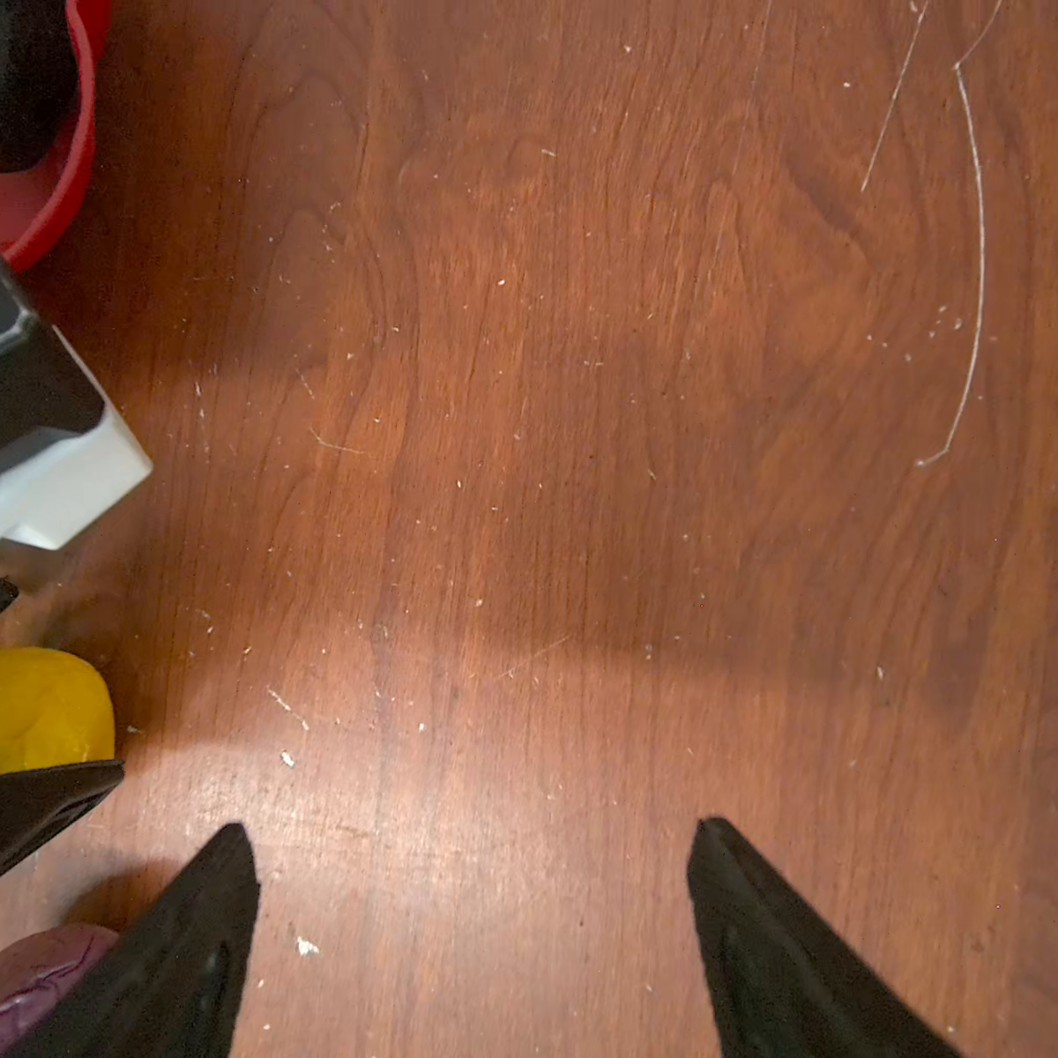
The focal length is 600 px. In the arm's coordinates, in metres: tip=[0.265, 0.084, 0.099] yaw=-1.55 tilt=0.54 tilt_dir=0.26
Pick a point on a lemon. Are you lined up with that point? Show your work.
Lemon: pixel (16, 711)
Going straight down, the gripper lands at: (510, 703)
Gap right in the picture ~ -0.138 m
Gap up in the picture ~ 0.003 m
Picture right, in the arm's axes = (cos(yaw), sin(yaw)) = (cos(-1.55), sin(-1.55)) = (0.021, -1.000)
Picture up, in the arm's axes = (-sin(yaw), cos(yaw)) = (1.000, 0.021)
Move = gap right * picture right + gap up * picture up = -0.138 * (0.021, -1.000) + 0.003 * (1.000, 0.021) = (0.000, 0.138) m
Goal = tip + move = (0.265, 0.084) + (0.000, 0.138) = (0.265, 0.222) m
Length of the move = sqrt(0.000**2 + 0.138**2) = 0.138 m
Lined up (within 0.02 m)? 0.138 >= 0.02, so no
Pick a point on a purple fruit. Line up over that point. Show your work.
Purple fruit: pixel (33, 972)
Going straight down, the gripper lands at: (510, 703)
Gap right in the picture ~ -0.133 m
Gap up in the picture ~ -0.067 m
Picture right, in the arm's axes = (cos(yaw), sin(yaw)) = (cos(-1.55), sin(-1.55)) = (0.021, -1.000)
Picture up, in the arm's axes = (-sin(yaw), cos(yaw)) = (1.000, 0.021)
Move = gap right * picture right + gap up * picture up = -0.133 * (0.021, -1.000) + (-0.067) * (1.000, 0.021) = (-0.070, 0.132) m
Goal = tip + move = (0.265, 0.084) + (-0.070, 0.132) = (0.195, 0.216) m
Length of the move = sqrt((-0.070)**2 + 0.132**2) = 0.149 m
Lined up before the move (within 0.02 m)? 0.149 >= 0.02, so no
